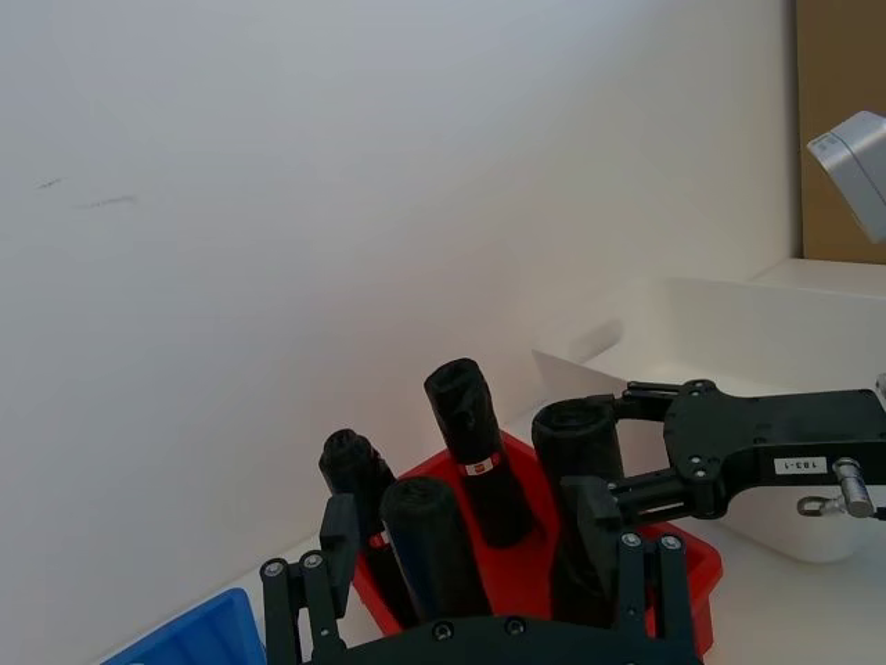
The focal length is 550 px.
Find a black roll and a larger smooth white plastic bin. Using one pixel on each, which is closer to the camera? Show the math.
Black roll: at (420, 506), depth ≈ 27.3 cm
Larger smooth white plastic bin: at (755, 338), depth ≈ 52.8 cm
Compare the depths: 27.3 < 52.8
Closer: black roll
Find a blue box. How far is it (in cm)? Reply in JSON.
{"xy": [216, 633], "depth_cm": 38.7}
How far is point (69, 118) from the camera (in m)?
0.395
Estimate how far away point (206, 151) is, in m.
0.440
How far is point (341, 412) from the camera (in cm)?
53.3
